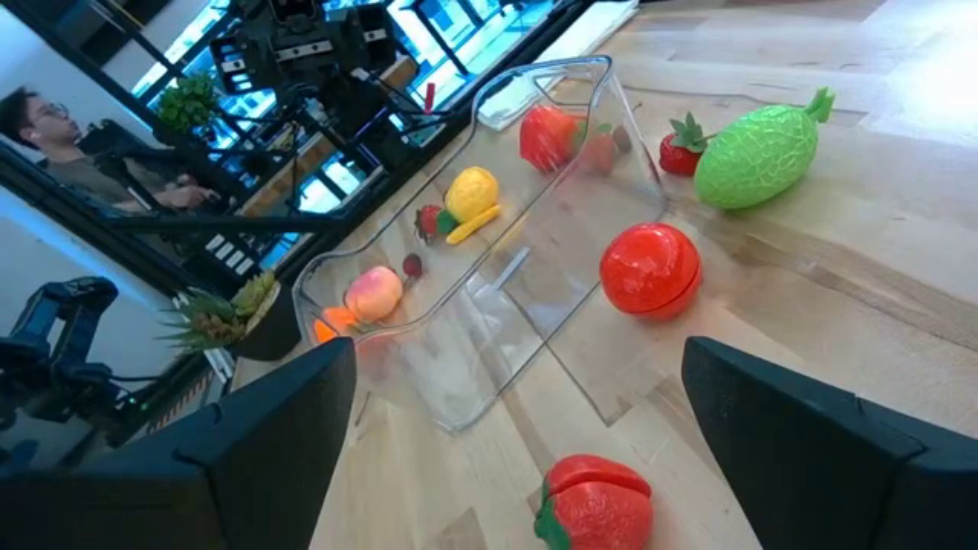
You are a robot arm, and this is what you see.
Question: Give me the position of the red ball, taking the gripper's closed fingertip point as the reference, in cm along the camera axes (x forward, y left, z up).
Answer: (15.2, -7.5, 2.5)

